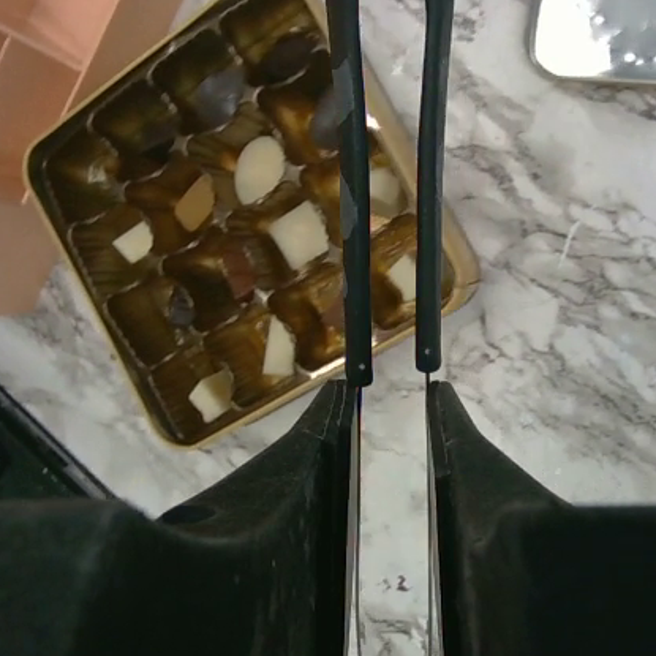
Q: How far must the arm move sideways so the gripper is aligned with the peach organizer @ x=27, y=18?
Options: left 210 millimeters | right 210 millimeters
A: left 210 millimeters
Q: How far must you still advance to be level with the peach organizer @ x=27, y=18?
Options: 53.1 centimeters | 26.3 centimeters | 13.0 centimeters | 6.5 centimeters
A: 26.3 centimeters
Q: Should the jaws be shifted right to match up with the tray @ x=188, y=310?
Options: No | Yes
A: No
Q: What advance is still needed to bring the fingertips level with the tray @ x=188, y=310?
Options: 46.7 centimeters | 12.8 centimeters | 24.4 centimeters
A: 12.8 centimeters
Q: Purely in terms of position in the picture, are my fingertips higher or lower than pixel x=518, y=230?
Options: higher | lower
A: lower
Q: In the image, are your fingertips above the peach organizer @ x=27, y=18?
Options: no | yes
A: no
